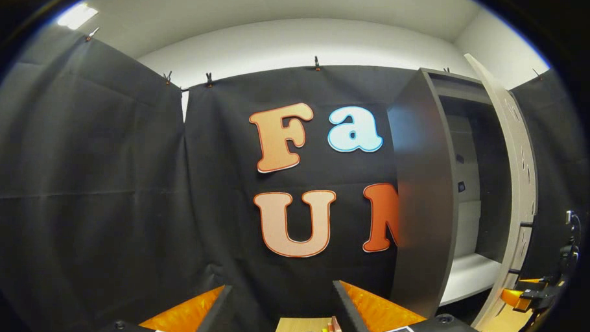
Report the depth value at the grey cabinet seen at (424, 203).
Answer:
45.3 cm
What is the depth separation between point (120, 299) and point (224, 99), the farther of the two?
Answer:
64.8 cm
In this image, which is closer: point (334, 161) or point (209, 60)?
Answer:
Point (334, 161)
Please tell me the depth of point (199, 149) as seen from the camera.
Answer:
87.1 cm
